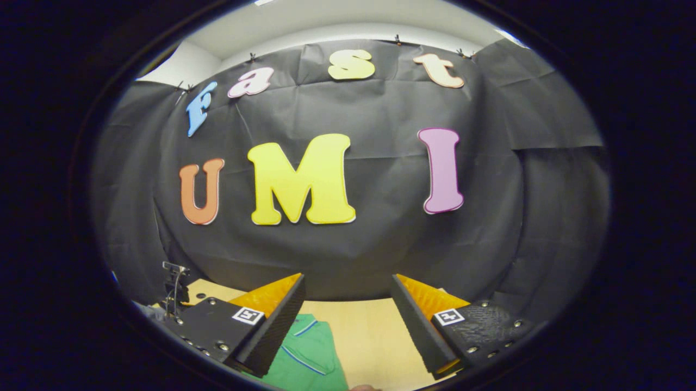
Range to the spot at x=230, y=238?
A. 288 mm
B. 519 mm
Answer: B. 519 mm
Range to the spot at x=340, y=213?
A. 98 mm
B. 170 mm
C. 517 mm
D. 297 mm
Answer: C. 517 mm
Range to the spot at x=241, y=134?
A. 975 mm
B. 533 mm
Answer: B. 533 mm
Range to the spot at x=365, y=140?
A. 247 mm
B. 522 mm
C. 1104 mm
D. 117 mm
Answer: B. 522 mm
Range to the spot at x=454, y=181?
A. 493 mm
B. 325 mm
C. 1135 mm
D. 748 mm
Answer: A. 493 mm
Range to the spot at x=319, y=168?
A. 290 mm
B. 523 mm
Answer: B. 523 mm
